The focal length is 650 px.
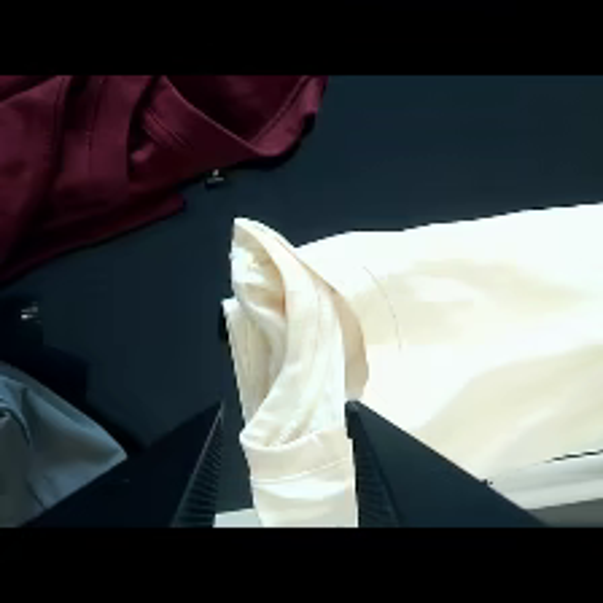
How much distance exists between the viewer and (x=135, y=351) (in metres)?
0.449

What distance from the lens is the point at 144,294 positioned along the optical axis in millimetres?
447

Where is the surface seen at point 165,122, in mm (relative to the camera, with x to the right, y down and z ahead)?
(-74, -122, 415)

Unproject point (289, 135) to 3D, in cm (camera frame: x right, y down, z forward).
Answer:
(0.6, -11.6, 42.7)

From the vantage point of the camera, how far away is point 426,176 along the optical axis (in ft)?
1.443

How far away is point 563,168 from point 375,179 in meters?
0.128

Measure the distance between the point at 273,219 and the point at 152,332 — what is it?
0.114 metres

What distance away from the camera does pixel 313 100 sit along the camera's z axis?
1.413 feet

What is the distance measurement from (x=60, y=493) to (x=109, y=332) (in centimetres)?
11.2

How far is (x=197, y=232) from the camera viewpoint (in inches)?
17.51

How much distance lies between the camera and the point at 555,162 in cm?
43.9

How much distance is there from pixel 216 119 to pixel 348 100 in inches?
3.55

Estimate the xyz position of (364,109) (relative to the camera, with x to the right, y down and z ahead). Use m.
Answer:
(0.057, -0.138, 0.438)

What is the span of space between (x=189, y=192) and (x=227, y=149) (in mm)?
45

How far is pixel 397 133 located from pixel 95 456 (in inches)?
11.41

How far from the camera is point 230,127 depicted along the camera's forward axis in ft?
1.419

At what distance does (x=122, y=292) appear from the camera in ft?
1.468

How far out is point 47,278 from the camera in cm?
44.9
